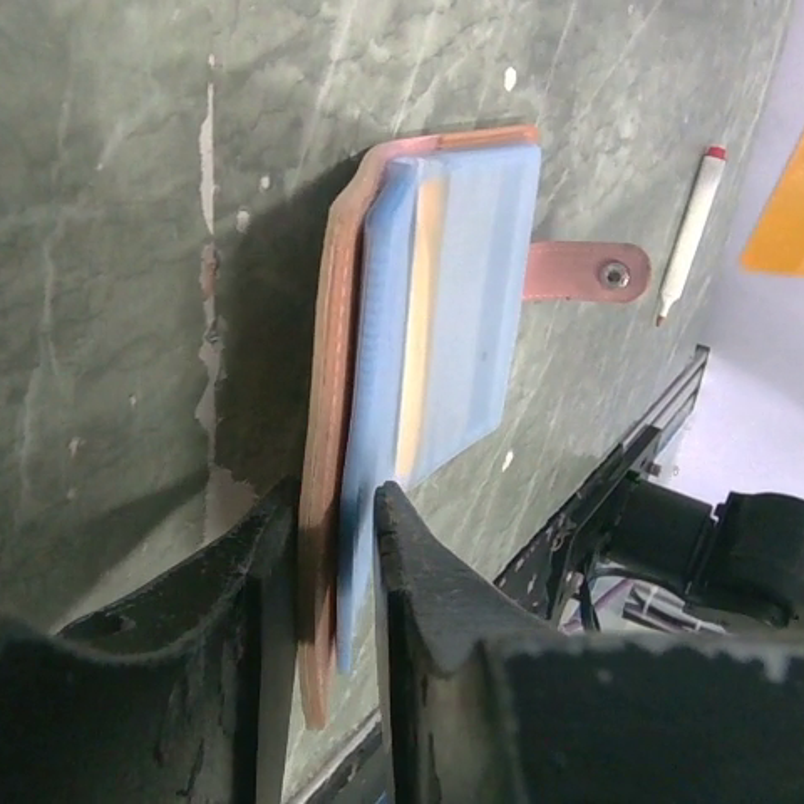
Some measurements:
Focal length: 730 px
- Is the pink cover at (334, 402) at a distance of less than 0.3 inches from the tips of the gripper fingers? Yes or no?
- No
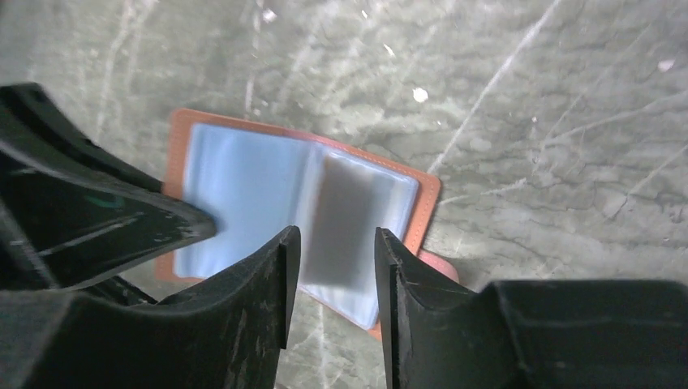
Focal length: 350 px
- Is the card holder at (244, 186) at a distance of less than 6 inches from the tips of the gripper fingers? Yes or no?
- Yes
